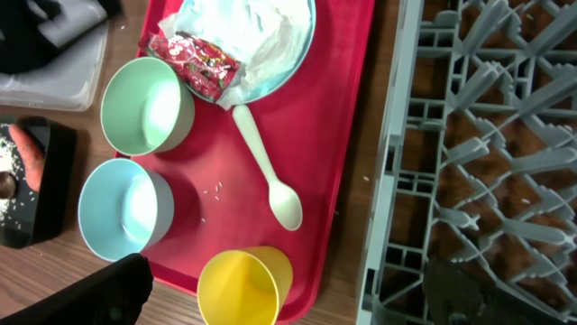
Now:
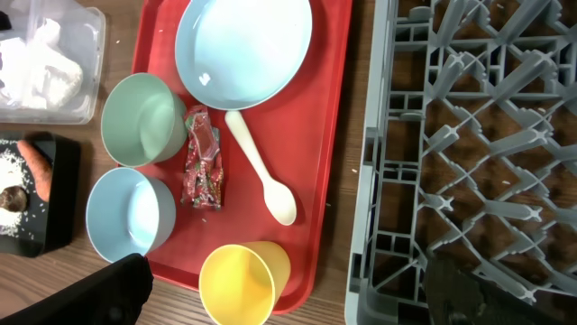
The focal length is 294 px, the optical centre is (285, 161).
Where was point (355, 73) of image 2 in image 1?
[373, 76]
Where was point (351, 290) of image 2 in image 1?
[363, 307]
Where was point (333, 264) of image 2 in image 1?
[338, 274]
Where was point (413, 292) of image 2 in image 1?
[422, 311]
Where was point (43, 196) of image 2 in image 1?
[33, 185]
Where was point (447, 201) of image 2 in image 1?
[473, 219]
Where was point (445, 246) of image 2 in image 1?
[460, 264]
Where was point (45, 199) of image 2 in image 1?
[35, 188]
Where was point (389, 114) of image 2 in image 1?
[407, 121]
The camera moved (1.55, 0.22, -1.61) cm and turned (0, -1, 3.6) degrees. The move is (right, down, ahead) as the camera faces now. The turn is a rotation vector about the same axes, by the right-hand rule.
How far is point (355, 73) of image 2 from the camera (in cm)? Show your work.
Same point in image 1: (373, 76)
Lens distortion: small
Corrected for the turn = (373, 76) rotated by (0, 1, -3.6) degrees = (373, 70)
Parallax in x = 373 - 355 = 18 px
Pixels from centre = 373 - 285 = 88 px
Depth = (focal length × move right - pixels from centre × move ahead) / parallax = (294 × 1.55 - 88 × (-1.61)) / 18 = (455.7 - (-141.68)) / 18 = 597.38 / 18 = 33.2 cm
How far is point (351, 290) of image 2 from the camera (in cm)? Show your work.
Same point in image 1: (363, 307)
Lens distortion: small
Corrected for the turn = (363, 307) rotated by (0, 1, -3.6) degrees = (378, 302)
Parallax in x = 378 - 351 = 27 px
Pixels from centre = 378 - 285 = 93 px
Depth = (focal length × move right - pixels from centre × move ahead) / parallax = (294 × 1.55 - 93 × (-1.61)) / 27 = (455.7 - (-149.73)) / 27 = 605.43 / 27 = 22.4 cm
